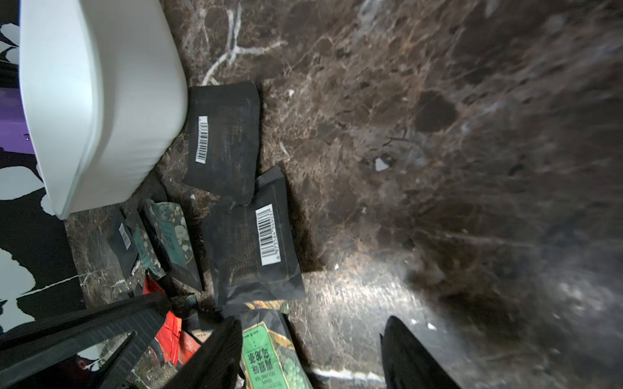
Q: If we only count the gripper's forward direction, how far is the tea bags at 249,243 from the fingertips?
Options: 6 cm | 11 cm
A: 6 cm
Q: Relative to the gripper, is the tea bags at 249,243 on the left?
Options: Yes | No
A: Yes
